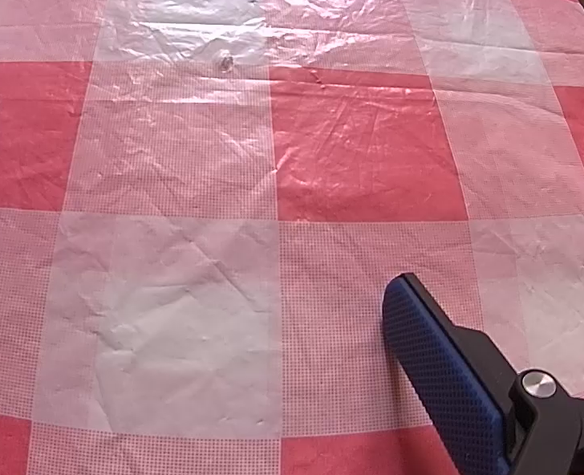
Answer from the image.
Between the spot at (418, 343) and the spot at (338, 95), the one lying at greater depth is the spot at (338, 95).
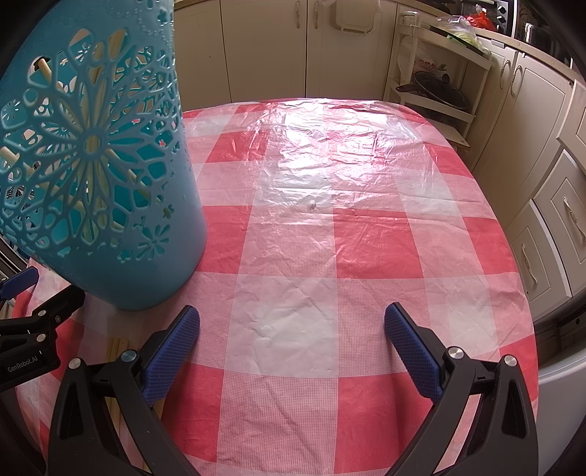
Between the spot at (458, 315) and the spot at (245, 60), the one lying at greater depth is the spot at (245, 60).
